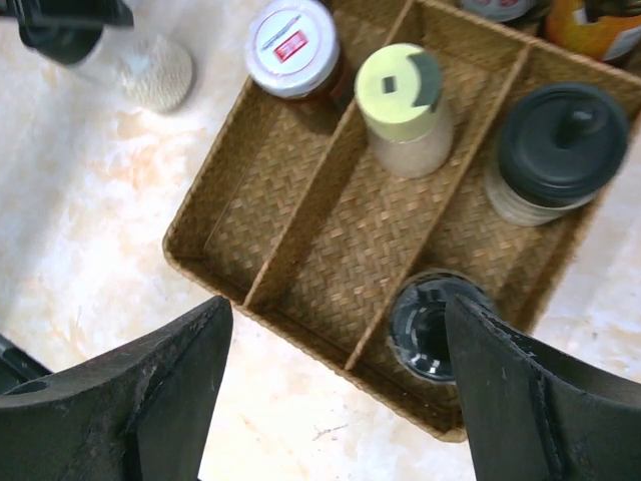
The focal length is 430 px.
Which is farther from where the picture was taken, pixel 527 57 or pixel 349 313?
pixel 349 313

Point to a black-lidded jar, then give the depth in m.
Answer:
(561,145), 0.207 m

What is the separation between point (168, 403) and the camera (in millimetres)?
97

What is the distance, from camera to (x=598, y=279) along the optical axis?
0.30 metres

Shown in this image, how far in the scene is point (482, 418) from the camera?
0.11 meters

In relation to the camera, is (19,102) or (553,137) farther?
(19,102)

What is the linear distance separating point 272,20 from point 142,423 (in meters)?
0.26

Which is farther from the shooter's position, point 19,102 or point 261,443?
point 19,102

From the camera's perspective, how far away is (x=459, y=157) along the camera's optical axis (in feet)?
1.09

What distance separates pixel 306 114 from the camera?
315mm

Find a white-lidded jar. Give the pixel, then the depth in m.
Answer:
[291,45], 0.273 m

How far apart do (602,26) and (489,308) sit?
17.4 cm

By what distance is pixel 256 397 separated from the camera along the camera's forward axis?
1.200 ft

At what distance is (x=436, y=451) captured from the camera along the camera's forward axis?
0.32 metres

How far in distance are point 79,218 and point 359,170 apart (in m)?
0.28

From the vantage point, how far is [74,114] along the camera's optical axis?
44.4cm

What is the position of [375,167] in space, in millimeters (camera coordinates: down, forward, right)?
(-59, 350, 45)

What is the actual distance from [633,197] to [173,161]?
1.243ft

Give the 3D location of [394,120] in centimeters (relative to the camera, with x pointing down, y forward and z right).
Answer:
(-6.6, 23.8, 4.1)
